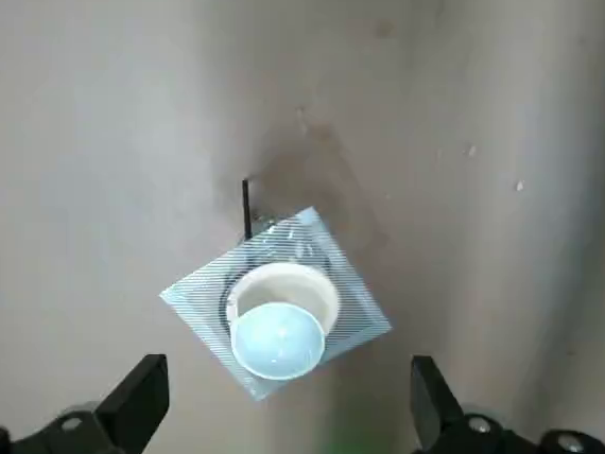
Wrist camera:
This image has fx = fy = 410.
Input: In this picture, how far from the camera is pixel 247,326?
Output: 283 mm.
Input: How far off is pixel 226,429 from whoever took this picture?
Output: 535 mm.
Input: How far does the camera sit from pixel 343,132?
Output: 390 mm.
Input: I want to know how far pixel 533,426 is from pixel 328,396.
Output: 330 mm.
